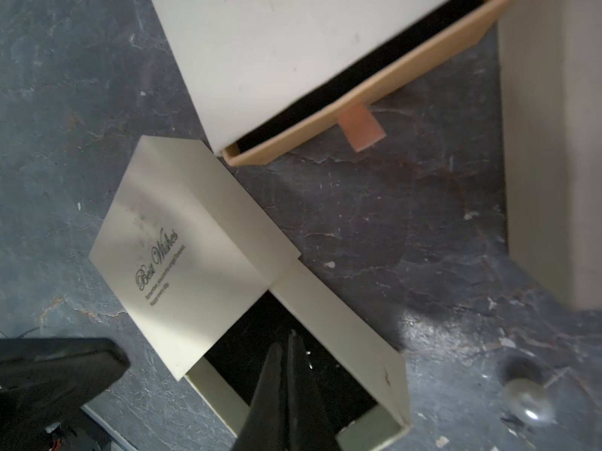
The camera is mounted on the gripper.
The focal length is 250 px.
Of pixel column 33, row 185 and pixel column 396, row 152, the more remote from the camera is pixel column 33, row 185.
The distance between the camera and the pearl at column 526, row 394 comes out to 9.8 cm.
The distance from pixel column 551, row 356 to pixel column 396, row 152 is 9.0 cm.
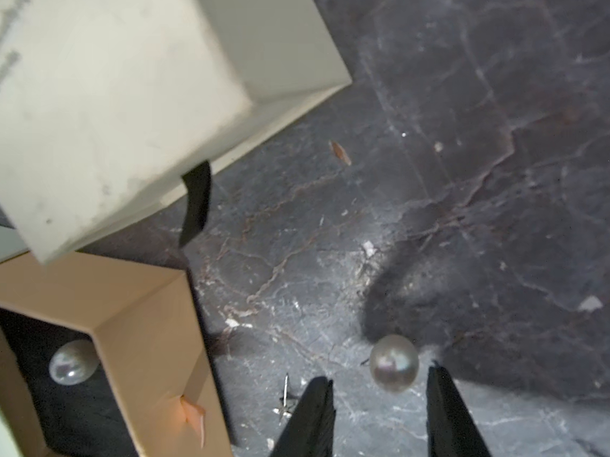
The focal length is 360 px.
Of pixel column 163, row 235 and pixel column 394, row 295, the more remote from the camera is pixel column 163, row 235.
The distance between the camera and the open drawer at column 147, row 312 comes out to 12.3 cm.
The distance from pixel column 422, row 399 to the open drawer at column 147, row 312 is 8.7 cm.
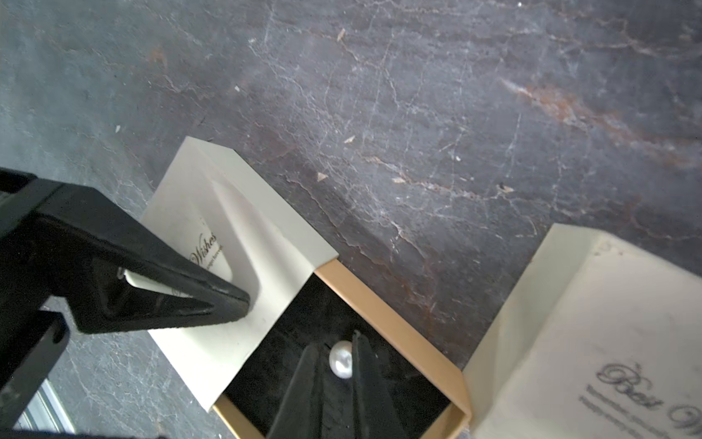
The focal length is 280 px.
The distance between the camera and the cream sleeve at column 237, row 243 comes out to 12.8 cm.
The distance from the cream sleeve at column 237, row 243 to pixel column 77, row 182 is 18.9 cm.
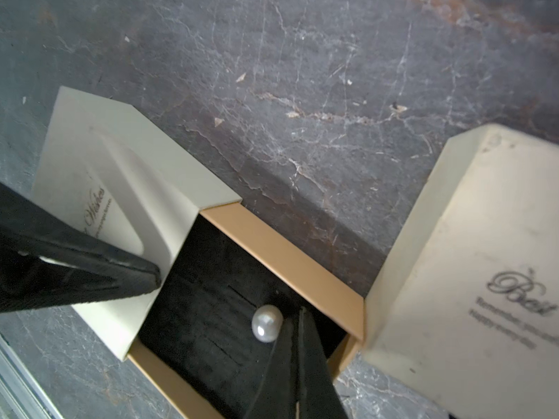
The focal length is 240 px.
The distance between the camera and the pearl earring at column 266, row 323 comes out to 10.2 cm.
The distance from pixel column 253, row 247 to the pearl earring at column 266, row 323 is 3.2 cm.
